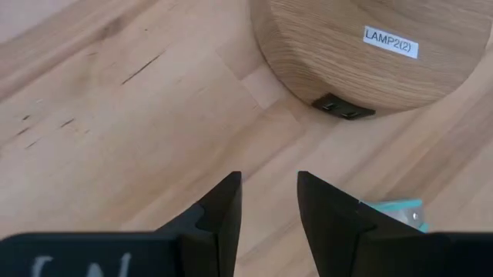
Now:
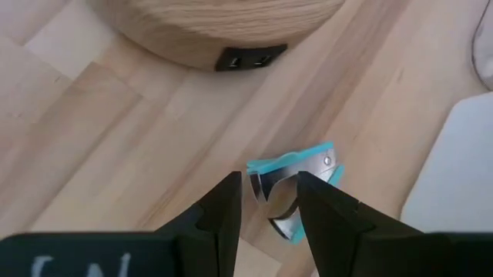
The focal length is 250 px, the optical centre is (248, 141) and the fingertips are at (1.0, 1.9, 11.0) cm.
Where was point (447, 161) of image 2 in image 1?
out of view
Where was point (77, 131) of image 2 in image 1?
[258, 147]
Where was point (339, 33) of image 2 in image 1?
[464, 111]
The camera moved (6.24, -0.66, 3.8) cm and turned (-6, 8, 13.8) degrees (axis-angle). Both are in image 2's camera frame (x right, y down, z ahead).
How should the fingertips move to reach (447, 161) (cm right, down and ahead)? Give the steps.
Same point in image 1: out of view, so can't triangulate
Depth ≈ 15.9 cm
Right of the camera = (x - centre x) * depth / focal length = (447 - 248) * 15.9 / 250 = 12.7 cm
Down from the camera = (y - centre y) * depth / focal length = (161 - 141) * 15.9 / 250 = 1.3 cm
Offset = (right, down, depth) - fingertips = (12.7, 1.3, 15.9) - (1.0, 1.9, 11.0) = (11.7, -0.6, 4.9) cm
Between the fingers? no
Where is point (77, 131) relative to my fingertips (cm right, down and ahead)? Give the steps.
Same point in image 1: (258, 147)
Lens distortion: small
With the camera's turn undone = (258, 147) rotated by (6, -8, -13.8) degrees = (221, 123)
Parallax in x = 221 - 77 = 144 px
Pixels from centre = 221 - 248 = -27 px
Depth = (focal length * move right - pixels from centre * move ahead) / parallax = (250 * 6.24 - (-27) * 3.8) / 144 = (1560 - (-102.6)) / 144 = 1662.6 / 144 = 11.5 cm
Right of the camera = (x - centre x) * depth / focal length = (77 - 248) * 11.5 / 250 = -7.9 cm
Down from the camera = (y - centre y) * depth / focal length = (131 - 141) * 11.5 / 250 = -0.5 cm
Offset = (right, down, depth) - fingertips = (-7.9, -0.5, 11.5) - (1.0, 1.9, 11.0) = (-8.9, -2.4, 0.5) cm
Between the fingers? no
